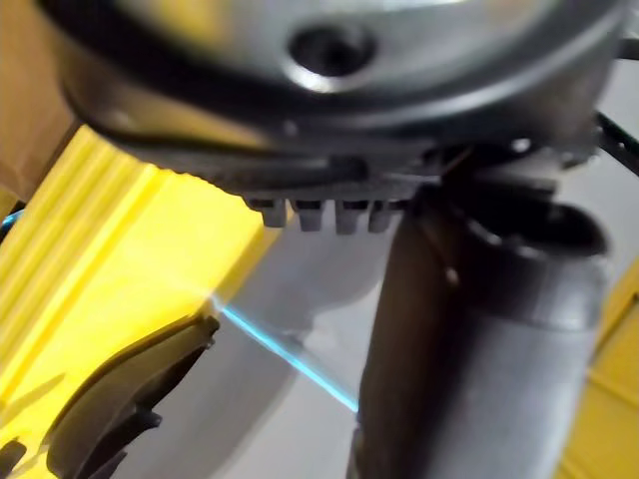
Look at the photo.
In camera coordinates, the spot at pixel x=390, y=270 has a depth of 71 millimeters.
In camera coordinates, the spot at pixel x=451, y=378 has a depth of 51 millimeters.
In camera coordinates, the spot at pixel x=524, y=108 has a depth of 43 millimeters.
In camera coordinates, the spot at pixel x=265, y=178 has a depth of 63 millimeters.
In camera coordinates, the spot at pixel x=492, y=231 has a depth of 47 millimeters.
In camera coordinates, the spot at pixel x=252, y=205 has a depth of 111 millimeters.
